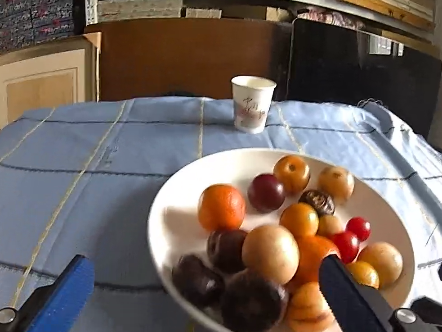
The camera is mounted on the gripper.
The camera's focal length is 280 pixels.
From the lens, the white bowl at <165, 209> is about 25.2 cm away.
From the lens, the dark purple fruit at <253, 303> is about 15.1 cm away.
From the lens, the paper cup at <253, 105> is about 42.6 cm away.
